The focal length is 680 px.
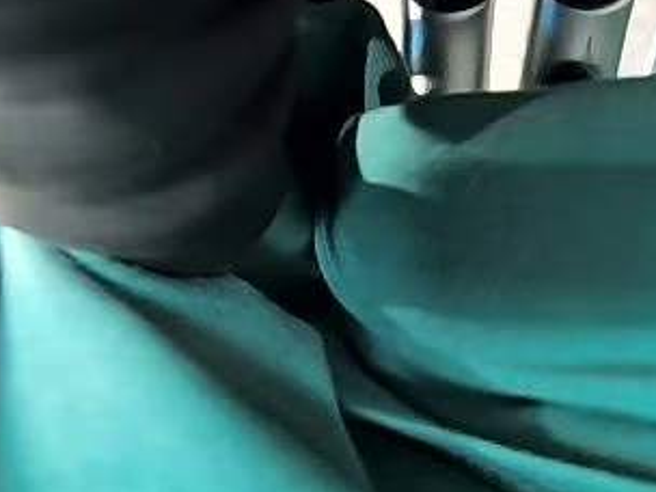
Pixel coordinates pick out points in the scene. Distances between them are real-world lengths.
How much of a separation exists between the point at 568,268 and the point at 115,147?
0.06 m

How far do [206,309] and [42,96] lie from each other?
29 millimetres

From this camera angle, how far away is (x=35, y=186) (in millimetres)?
81

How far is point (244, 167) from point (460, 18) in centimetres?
5.4

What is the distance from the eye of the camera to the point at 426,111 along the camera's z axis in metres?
0.10

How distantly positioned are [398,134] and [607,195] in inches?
1.13

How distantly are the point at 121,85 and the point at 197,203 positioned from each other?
16mm

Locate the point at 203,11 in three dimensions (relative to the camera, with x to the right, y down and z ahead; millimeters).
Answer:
(-12, -22, 69)

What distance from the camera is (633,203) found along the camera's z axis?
8.5cm

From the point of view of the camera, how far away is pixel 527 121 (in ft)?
0.30

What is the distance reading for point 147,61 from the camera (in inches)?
2.71

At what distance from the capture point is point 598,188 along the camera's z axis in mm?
87

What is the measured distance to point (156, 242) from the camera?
8.4cm

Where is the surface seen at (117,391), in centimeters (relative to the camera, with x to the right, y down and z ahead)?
(-2.3, 1.6, 7.6)

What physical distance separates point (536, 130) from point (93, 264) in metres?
0.06

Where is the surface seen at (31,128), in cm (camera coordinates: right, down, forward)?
(-3.0, -1.2, 7.5)

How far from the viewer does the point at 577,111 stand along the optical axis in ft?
0.30

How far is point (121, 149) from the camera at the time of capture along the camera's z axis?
0.252 feet
